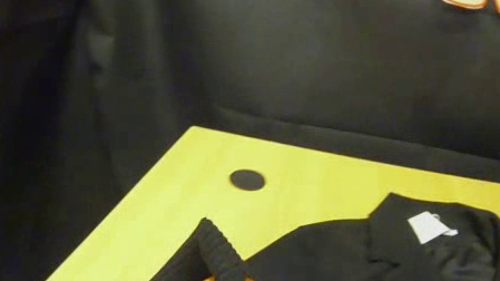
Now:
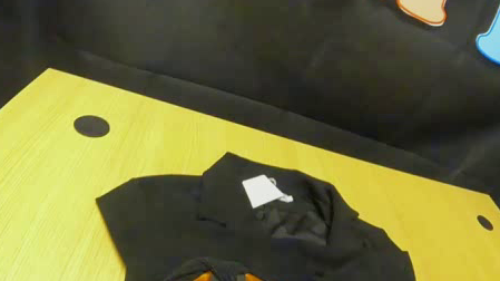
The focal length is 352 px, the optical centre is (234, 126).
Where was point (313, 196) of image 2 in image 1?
[476, 227]
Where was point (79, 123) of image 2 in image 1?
[234, 177]
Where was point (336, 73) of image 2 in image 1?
[476, 98]
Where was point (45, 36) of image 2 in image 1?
[180, 95]
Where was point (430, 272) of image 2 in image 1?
out of view
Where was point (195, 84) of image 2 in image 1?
[340, 127]
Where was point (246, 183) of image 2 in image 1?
[412, 221]
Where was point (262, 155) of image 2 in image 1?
[421, 192]
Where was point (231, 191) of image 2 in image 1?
[398, 230]
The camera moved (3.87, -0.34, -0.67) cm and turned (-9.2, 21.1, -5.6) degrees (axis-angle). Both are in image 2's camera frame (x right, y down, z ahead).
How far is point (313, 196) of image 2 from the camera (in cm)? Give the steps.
In image 1: (476, 227)
Lens distortion: too large to triangulate
Depth by eye ~ 45.0 cm
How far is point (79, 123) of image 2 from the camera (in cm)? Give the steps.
In image 1: (234, 177)
Lens distortion: too large to triangulate
Depth by eye ~ 45.8 cm
